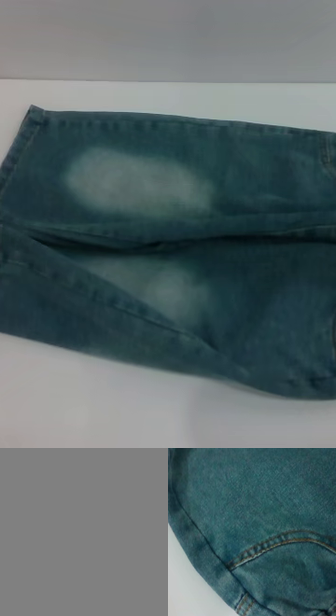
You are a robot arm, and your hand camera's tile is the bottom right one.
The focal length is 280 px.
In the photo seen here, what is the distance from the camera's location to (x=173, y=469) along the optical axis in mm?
288

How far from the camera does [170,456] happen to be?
0.943ft

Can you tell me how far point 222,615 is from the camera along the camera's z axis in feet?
0.792

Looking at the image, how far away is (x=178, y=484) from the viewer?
28.3 cm

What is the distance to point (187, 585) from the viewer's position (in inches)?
9.93

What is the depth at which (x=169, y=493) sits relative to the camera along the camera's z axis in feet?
0.917

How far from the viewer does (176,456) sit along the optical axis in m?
0.291

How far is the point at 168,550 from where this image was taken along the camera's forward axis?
26.5 cm
